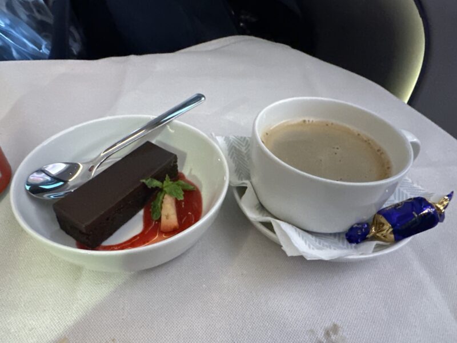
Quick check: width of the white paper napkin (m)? 0.101
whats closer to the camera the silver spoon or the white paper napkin white paper napkin
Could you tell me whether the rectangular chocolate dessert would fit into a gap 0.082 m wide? yes
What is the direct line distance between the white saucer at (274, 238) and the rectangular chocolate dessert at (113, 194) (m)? 0.101
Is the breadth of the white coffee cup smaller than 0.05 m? no
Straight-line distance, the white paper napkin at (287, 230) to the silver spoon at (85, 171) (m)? 0.147
